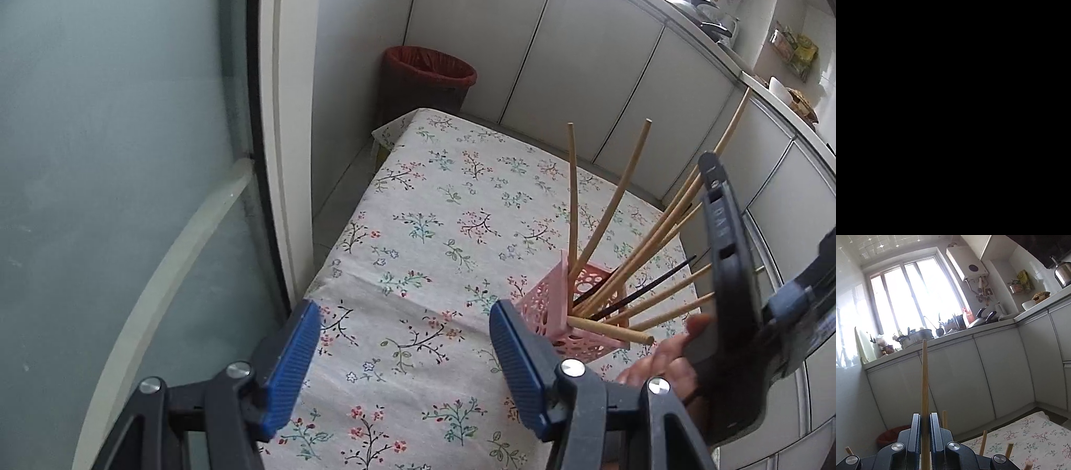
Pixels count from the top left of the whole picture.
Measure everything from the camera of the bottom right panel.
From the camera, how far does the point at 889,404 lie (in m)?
0.901

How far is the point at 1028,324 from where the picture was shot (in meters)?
0.982

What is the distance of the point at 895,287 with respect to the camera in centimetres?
173.3

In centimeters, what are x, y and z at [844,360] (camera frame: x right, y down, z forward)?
(-59.4, 2.1, 65.9)

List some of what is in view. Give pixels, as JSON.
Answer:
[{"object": "upright wooden chopstick", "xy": [924, 384]}]

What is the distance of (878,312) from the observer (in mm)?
1647

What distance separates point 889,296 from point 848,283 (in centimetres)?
70.5

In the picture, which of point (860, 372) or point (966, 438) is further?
point (966, 438)

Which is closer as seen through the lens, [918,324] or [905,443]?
[905,443]

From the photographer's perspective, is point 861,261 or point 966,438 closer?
point 966,438

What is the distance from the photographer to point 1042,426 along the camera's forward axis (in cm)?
37.3

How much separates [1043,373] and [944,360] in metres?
0.732

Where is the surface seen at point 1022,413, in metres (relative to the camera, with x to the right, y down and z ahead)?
(0.586, 0.459, 1.062)

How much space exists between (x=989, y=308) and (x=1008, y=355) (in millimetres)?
807

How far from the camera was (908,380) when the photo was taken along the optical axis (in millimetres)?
941

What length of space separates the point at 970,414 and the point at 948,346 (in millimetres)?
502

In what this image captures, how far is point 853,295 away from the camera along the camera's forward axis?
3.520ft

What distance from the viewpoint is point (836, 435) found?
373 millimetres
